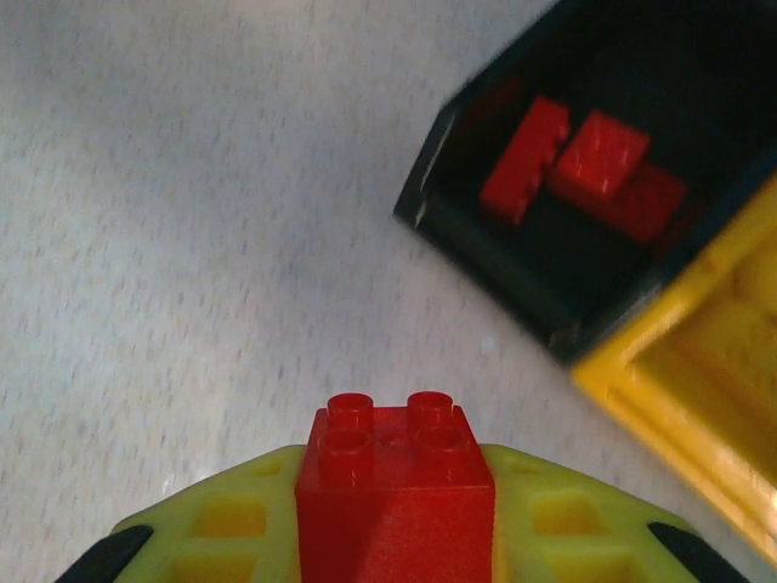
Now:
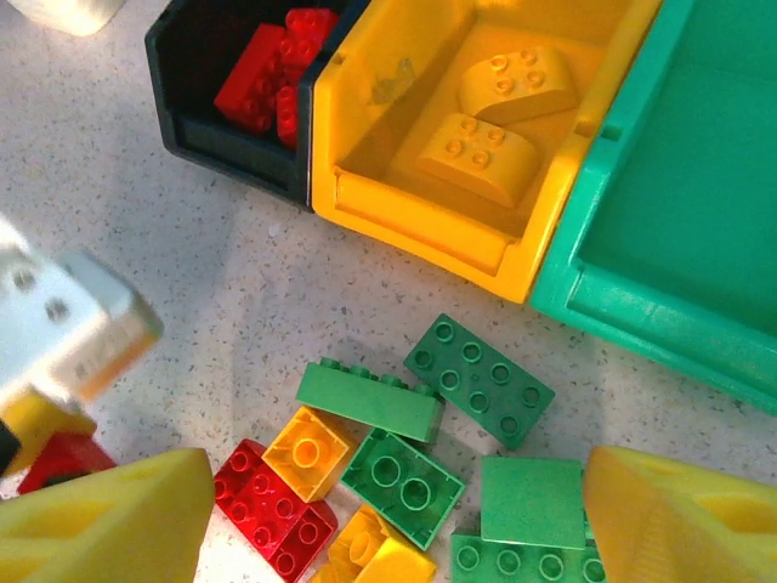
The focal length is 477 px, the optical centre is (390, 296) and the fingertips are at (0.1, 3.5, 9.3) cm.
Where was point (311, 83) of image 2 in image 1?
[666, 275]
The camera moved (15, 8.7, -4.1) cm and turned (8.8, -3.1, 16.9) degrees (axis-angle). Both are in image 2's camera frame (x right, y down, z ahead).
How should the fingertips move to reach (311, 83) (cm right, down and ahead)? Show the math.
In image 1: (666, 275)
Lens distortion: small
With the camera's turn undone = (666, 275) rotated by (-8.8, 3.1, -16.9) degrees = (691, 262)
Parallax in x = 691 - 311 = 380 px
Pixels from centre = 691 - 390 = 301 px
Depth = (focal length * move right - pixels from centre * move ahead) / parallax = (477 * 15 - 301 * (-4.1)) / 380 = (7155 - (-1234.1)) / 380 = 8389.1 / 380 = 22.1 cm
Right of the camera = (x - centre x) * depth / focal length = (311 - 390) * 22.1 / 477 = -3.7 cm
Down from the camera = (y - centre y) * depth / focal length = (83 - 296) * 22.1 / 477 = -9.9 cm
From the fingertips = (right, down, depth) - fingertips = (-3.7, -9.9, 22.1) - (0.1, 3.5, 9.3) = (-3.8, -13.4, 12.8) cm
Between the fingers? no
